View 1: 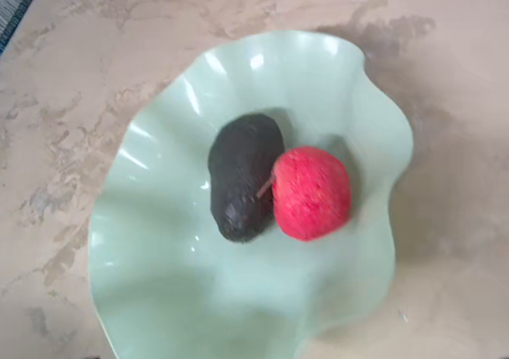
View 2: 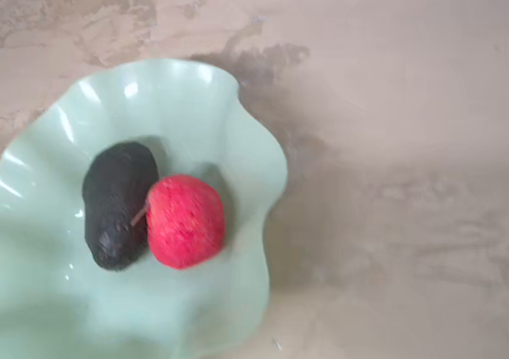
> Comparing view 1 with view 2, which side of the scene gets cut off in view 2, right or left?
Left.
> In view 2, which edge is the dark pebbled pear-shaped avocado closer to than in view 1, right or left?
Left.
